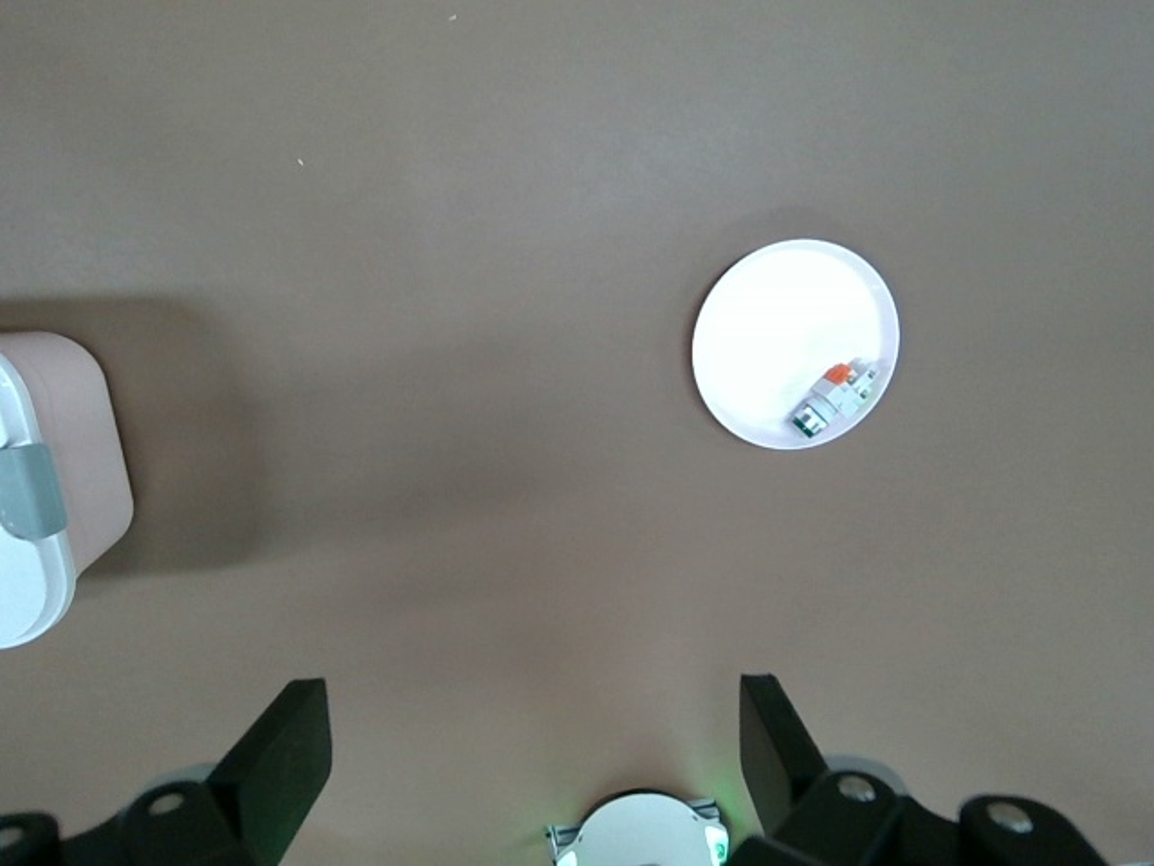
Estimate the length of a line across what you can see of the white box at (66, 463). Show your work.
Physical size ≈ 21.6 cm
Opposite edges: (66, 340), (66, 610)
Size in pixels = 610 - 340 = 270 px
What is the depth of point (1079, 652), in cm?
73.1
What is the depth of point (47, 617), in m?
0.494
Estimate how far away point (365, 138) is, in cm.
56.3
